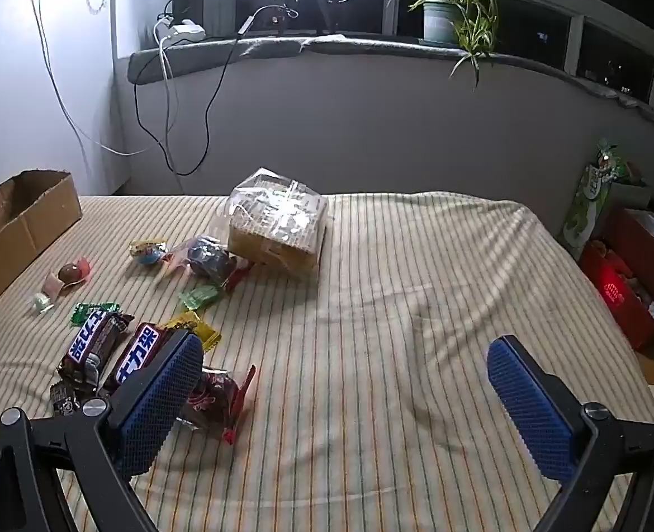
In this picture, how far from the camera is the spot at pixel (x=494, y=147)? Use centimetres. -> Its depth is about 67.9 cm.
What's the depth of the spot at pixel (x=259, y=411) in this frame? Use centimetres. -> Maybe 20.2 cm.
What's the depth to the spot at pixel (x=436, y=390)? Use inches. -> The camera is 8.4 in from the spot at pixel (x=436, y=390).
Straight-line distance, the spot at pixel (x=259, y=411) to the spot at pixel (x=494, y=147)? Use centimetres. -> My estimate is 72.8 cm.
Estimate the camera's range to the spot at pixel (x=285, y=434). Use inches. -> I'd estimate 7.5 in.
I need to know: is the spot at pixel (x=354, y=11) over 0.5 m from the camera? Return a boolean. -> True
